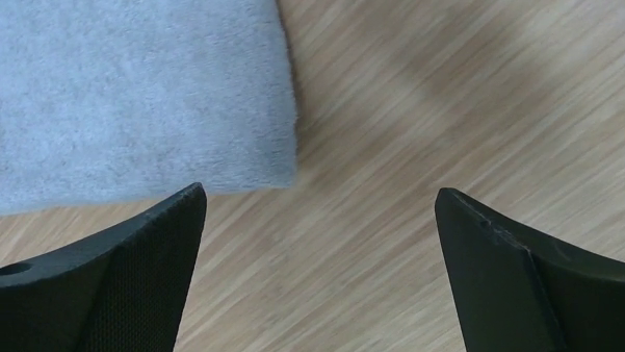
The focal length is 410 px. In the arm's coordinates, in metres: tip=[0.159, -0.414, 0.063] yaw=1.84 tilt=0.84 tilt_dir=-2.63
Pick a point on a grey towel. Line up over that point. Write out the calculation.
Grey towel: pixel (147, 75)
Spot straight below the gripper: (352, 178)
Gap right in the picture ~ -0.102 m
Gap up in the picture ~ 0.051 m
Picture right, in the arm's axes = (cos(yaw), sin(yaw)) = (cos(1.84), sin(1.84)) = (-0.266, 0.964)
Picture up, in the arm's axes = (-sin(yaw), cos(yaw)) = (-0.964, -0.266)
Move = gap right * picture right + gap up * picture up = -0.102 * (-0.266, 0.964) + 0.051 * (-0.964, -0.266) = (-0.022, -0.112) m
Target = tip + move = (0.159, -0.414) + (-0.022, -0.112) = (0.137, -0.526) m
Distance to move = sqrt((-0.022)**2 + (-0.112)**2) = 0.114 m
Lined up before moving (within 0.02 m)? 0.114 >= 0.02, so no
